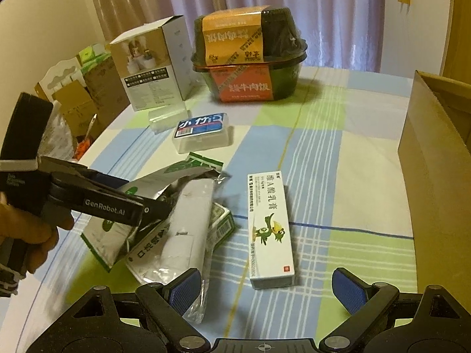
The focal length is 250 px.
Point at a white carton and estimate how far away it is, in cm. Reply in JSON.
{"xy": [271, 264], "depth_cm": 20.8}
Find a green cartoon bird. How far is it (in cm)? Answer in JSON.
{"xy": [274, 228], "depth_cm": 22.9}
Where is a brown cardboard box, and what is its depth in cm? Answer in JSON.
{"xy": [460, 128], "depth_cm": 23.8}
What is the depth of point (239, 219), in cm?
27.4
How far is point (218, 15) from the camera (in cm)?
30.1
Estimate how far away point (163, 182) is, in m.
0.254
